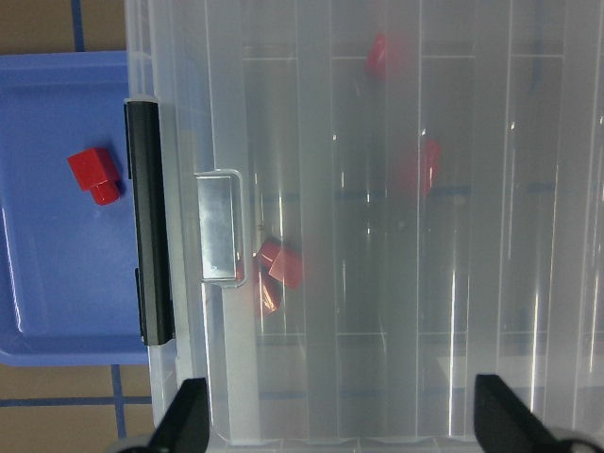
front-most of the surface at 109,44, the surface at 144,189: surface at 144,189
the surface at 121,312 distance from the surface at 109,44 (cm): 29.2
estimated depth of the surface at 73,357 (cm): 48.8
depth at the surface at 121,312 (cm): 50.0
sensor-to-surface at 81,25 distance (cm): 45.5
